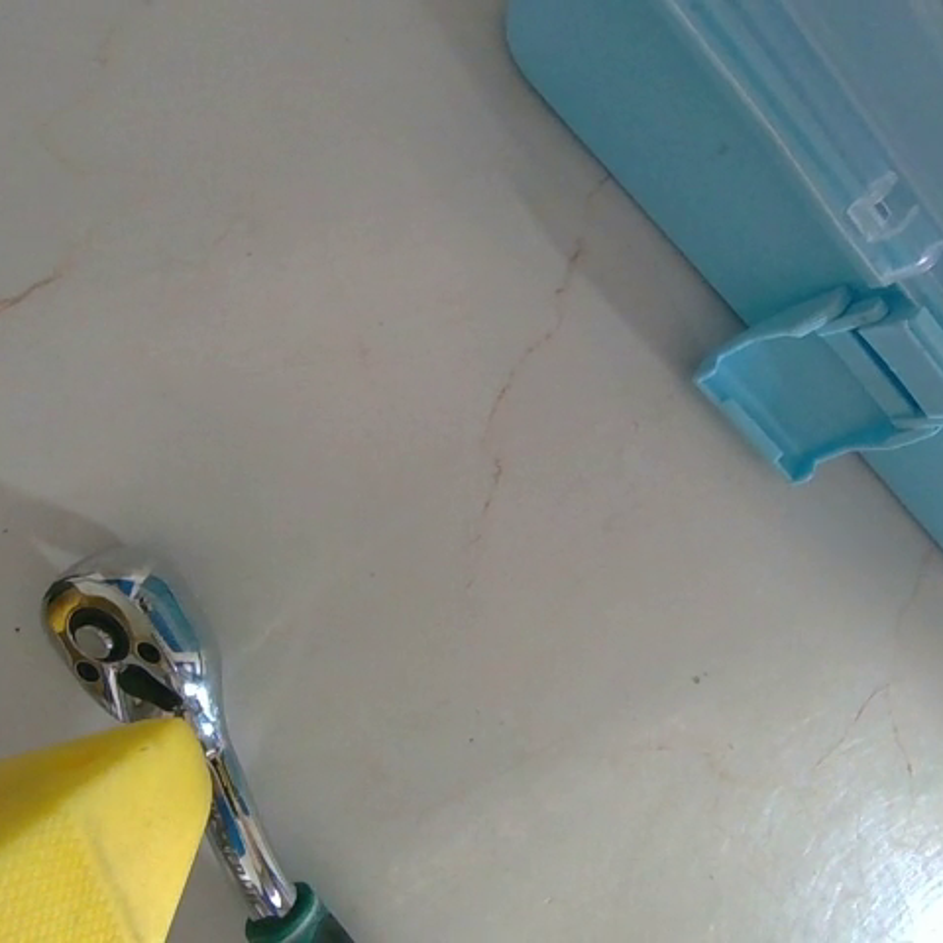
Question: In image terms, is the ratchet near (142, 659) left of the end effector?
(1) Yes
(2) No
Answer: 1

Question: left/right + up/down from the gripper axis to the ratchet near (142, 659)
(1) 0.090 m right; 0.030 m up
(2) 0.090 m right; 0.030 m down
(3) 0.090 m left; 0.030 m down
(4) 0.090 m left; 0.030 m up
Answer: 3

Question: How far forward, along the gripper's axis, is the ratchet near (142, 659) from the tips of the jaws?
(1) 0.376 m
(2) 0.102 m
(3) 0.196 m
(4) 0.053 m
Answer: 4

